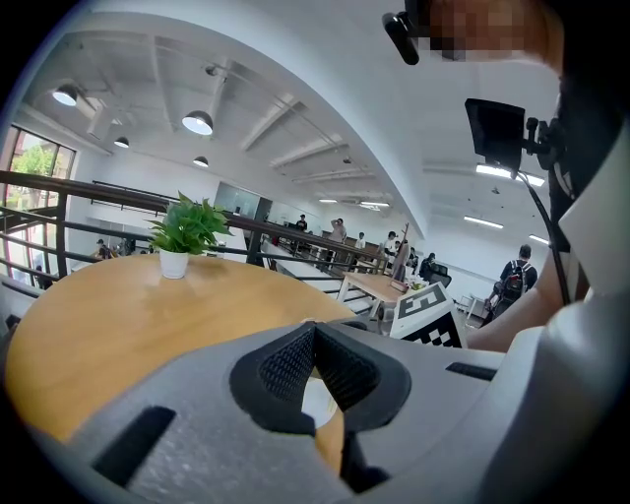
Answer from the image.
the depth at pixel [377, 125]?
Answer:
about 1.51 meters
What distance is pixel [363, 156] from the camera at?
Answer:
about 1.66 meters
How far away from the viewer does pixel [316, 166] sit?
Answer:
about 5.20 meters
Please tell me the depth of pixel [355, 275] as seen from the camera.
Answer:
about 1.48 meters
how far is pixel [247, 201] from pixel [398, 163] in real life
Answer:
about 6.12 meters
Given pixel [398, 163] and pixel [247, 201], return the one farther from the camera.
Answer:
pixel [247, 201]
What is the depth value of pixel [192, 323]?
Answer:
about 0.26 meters
